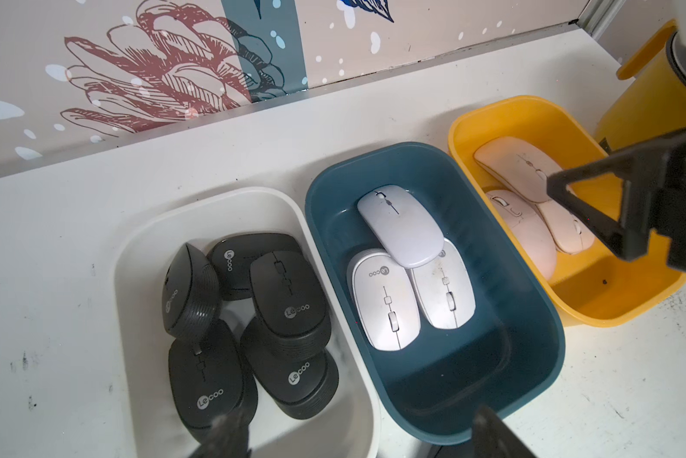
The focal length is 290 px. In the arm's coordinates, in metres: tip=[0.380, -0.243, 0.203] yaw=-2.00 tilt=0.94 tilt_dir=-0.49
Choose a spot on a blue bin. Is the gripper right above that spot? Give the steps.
Blue bin: at (495, 361)
Going straight down, the gripper lands at: (343, 414)
Offset right in the picture ≈ 0.149 m
Offset up in the picture ≈ 0.042 m
Picture right, in the arm's axes = (cos(yaw), sin(yaw)) = (cos(-2.00), sin(-2.00)) = (-0.416, -0.909)
Picture up, in the arm's axes = (-sin(yaw), cos(yaw)) = (0.909, -0.416)
Move = offset right · picture right + offset up · picture up = 0.149 · (-0.416, -0.909) + 0.042 · (0.909, -0.416) = (-0.024, -0.153) m
Target = tip + move = (0.380, -0.243) + (-0.024, -0.153) = (0.356, -0.396) m
Distance to move = √((-0.024)² + (-0.153)²) = 0.155 m
Lined up (within 0.02 m)? 0.155 ≥ 0.02, so no
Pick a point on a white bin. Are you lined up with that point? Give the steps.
White bin: at (313, 457)
Going straight down, the gripper lands at: (343, 414)
Offset right in the picture ≈ -0.024 m
Offset up in the picture ≈ -0.030 m
Picture right, in the arm's axes = (cos(yaw), sin(yaw)) = (cos(-2.00), sin(-2.00)) = (-0.416, -0.909)
Picture up, in the arm's axes = (-sin(yaw), cos(yaw)) = (0.909, -0.416)
Move = offset right · picture right + offset up · picture up = -0.024 · (-0.416, -0.909) + (-0.030) · (0.909, -0.416) = (-0.017, 0.034) m
Target = tip + move = (0.380, -0.243) + (-0.017, 0.034) = (0.363, -0.209) m
Distance to move = √((-0.017)² + 0.034²) = 0.038 m
Lined up (within 0.02 m)? 0.038 ≥ 0.02, so no
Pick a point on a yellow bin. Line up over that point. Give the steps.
Yellow bin: at (601, 289)
Going straight down, the gripper lands at: (343, 414)
Offset right in the picture ≈ 0.289 m
Offset up in the picture ≈ 0.114 m
Picture right, in the arm's axes = (cos(yaw), sin(yaw)) = (cos(-2.00), sin(-2.00)) = (-0.416, -0.909)
Picture up, in the arm's axes = (-sin(yaw), cos(yaw)) = (0.909, -0.416)
Move = offset right · picture right + offset up · picture up = 0.289 · (-0.416, -0.909) + 0.114 · (0.909, -0.416) = (-0.017, -0.310) m
Target = tip + move = (0.380, -0.243) + (-0.017, -0.310) = (0.363, -0.553) m
Distance to move = √((-0.017)² + (-0.310)²) = 0.310 m
Lined up before the move (within 0.02 m)? 0.310 ≥ 0.02, so no
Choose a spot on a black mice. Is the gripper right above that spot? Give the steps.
Black mice: at (212, 381)
Going straight down, the gripper lands at: (343, 414)
Offset right in the picture ≈ -0.107 m
Offset up in the picture ≈ 0.023 m
Picture right, in the arm's axes = (cos(yaw), sin(yaw)) = (cos(-2.00), sin(-2.00)) = (-0.416, -0.909)
Picture up, in the arm's axes = (-sin(yaw), cos(yaw)) = (0.909, -0.416)
Move = offset right · picture right + offset up · picture up = -0.107 · (-0.416, -0.909) + 0.023 · (0.909, -0.416) = (0.065, 0.088) m
Target = tip + move = (0.380, -0.243) + (0.065, 0.088) = (0.445, -0.155) m
Distance to move = √(0.065² + 0.088²) = 0.109 m
Lined up (within 0.02 m)? 0.109 ≥ 0.02, so no
